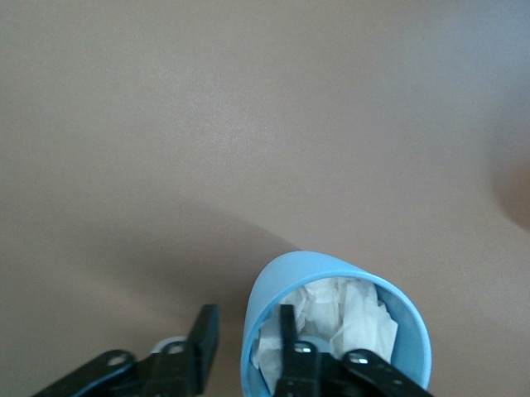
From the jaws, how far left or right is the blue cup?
7.7 centimeters right
